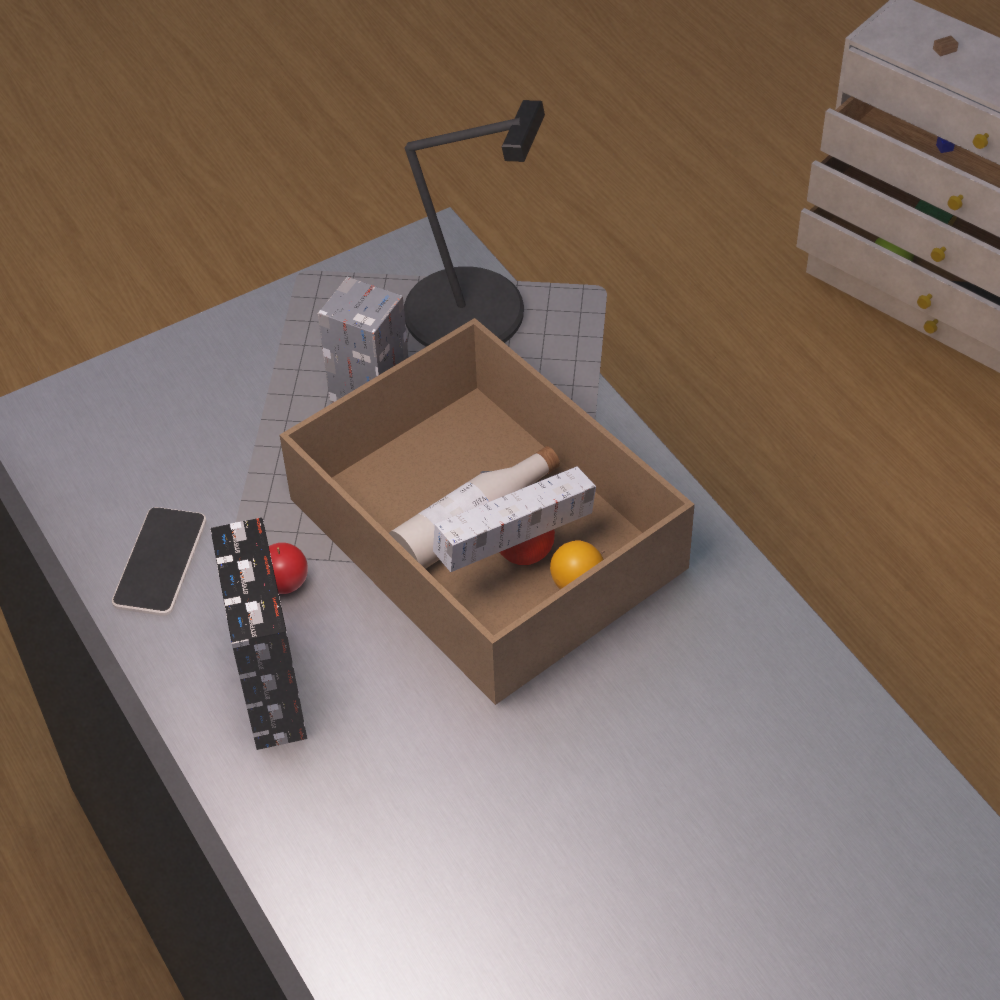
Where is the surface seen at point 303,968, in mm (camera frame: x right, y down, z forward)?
(-202, 481, 1903)

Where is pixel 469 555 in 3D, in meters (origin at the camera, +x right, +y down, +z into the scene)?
(-0.034, 0.063, 2.098)

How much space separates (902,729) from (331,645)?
65.8cm

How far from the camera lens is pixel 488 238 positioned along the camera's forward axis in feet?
12.968

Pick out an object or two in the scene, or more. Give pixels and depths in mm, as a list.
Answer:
- phone (159,561): 2237 mm

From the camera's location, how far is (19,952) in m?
2.922

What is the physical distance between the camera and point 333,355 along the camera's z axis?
7.505 ft

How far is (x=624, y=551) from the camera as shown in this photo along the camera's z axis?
2.084m

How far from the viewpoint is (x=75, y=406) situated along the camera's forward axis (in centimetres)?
241.4

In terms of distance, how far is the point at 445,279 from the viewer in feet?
8.268

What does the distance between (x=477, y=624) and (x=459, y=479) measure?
330mm

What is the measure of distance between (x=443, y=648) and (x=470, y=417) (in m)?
0.366

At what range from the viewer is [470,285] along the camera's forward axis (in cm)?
251.1

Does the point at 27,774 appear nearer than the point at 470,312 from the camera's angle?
No

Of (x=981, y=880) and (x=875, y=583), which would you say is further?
(x=875, y=583)

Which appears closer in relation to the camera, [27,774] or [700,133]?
[27,774]

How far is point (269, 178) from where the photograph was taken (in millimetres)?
4095

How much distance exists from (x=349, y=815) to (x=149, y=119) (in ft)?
8.558
